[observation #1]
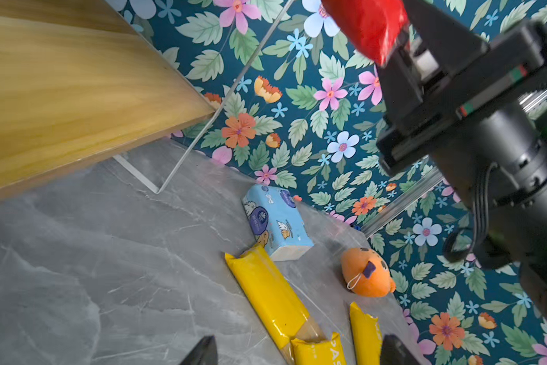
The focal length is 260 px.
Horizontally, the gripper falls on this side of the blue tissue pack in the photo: right
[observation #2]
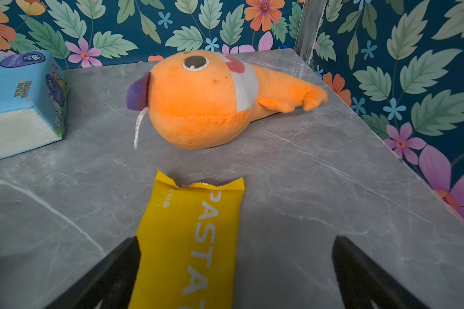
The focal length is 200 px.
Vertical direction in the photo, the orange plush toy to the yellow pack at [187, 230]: down.
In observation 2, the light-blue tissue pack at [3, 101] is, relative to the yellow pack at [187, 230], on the left.
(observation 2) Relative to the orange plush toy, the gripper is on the right.
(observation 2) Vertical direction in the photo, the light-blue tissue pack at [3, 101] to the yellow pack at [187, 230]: down.
